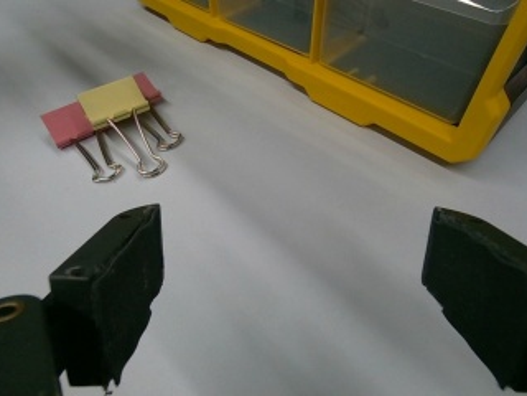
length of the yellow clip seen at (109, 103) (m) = 0.04
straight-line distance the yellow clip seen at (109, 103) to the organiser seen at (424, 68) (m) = 0.21
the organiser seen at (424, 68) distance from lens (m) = 0.22
